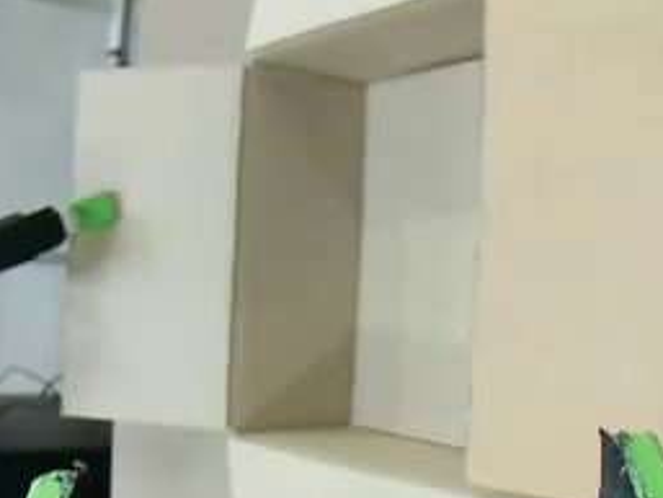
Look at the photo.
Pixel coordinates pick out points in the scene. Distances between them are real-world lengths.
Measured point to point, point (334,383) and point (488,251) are 10.1in apart.
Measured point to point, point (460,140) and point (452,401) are 6.5in apart.
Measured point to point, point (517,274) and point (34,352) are 120.1in apart.
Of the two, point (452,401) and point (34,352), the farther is point (34,352).
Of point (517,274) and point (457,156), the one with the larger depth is point (457,156).
